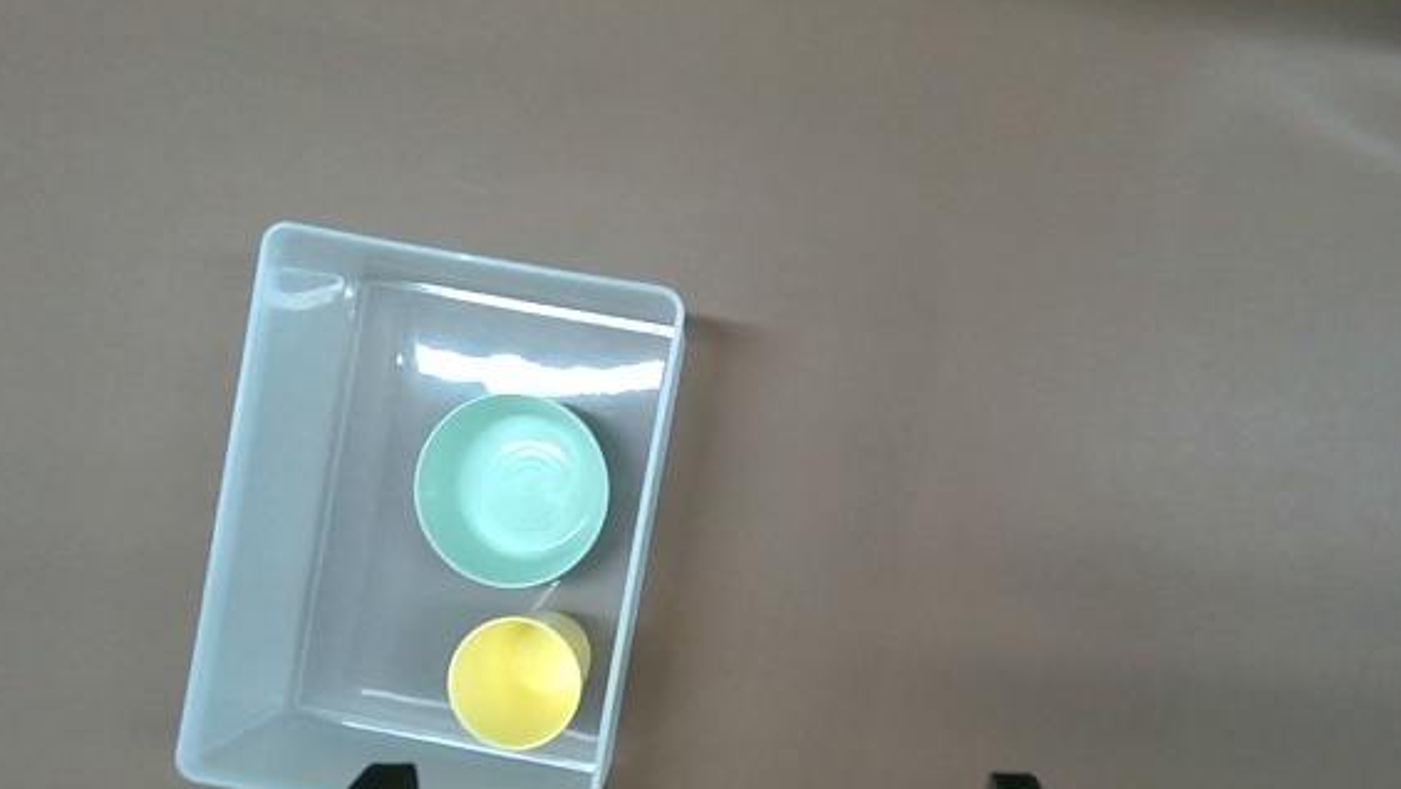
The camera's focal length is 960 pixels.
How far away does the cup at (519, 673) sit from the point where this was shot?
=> 58.2 centimetres
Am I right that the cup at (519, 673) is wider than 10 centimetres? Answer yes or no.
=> no
